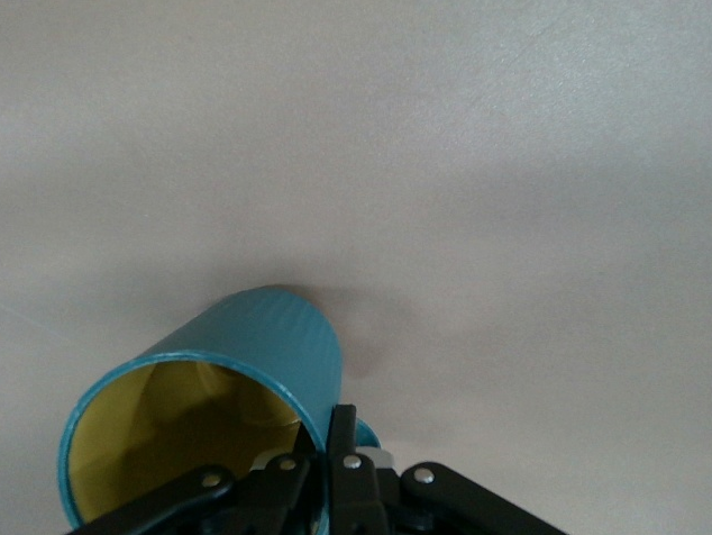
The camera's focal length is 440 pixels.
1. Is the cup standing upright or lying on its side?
The cup is lying on its side.
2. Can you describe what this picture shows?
A robot gripper with black fingers is at the rim of a blue cup with a yellow inside, which lies on a plain grey surface.
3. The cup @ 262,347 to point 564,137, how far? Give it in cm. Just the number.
16.4
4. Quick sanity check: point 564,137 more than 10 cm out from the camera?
yes
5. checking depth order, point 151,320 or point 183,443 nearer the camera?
point 183,443
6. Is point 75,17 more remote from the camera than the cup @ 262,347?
yes
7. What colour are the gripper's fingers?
The gripper's fingers are black.
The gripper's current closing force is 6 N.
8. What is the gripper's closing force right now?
6 N
